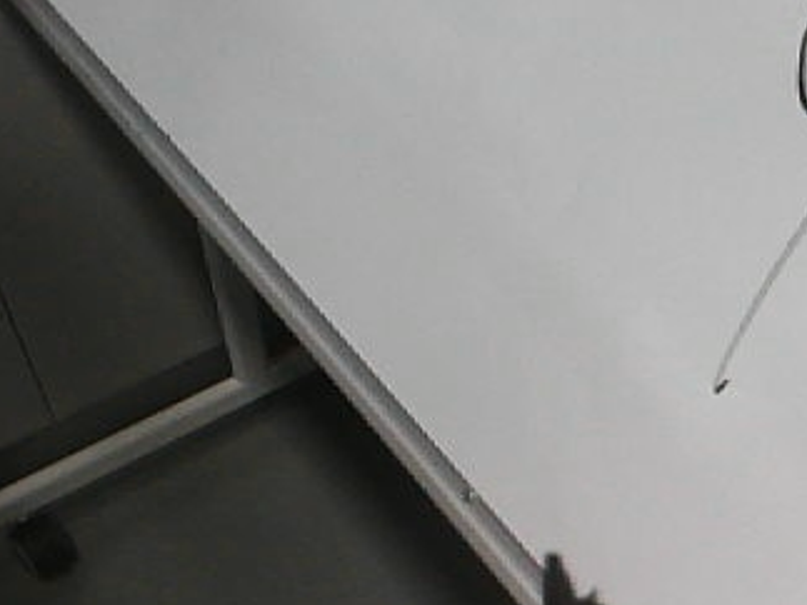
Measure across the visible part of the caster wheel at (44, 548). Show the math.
Actual span: about 6.8 cm
Opposite edges: (25, 520), (62, 574)
Span in pixels = sqrt((62 - 25)^2 + (574 - 520)^2) = 65 px
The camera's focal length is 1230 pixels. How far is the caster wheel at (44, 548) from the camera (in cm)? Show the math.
Distance = focal length * actual span / span in pixels = 1230 * 6.8 / 65 = 128.7 cm
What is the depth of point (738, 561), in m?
0.41
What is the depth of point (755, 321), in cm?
39.6
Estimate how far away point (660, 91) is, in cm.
41.7
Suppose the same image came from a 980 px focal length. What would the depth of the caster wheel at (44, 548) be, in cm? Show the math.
Distance = focal length * actual span / span in pixels = 980 * 6.8 / 65 = 102.5 cm
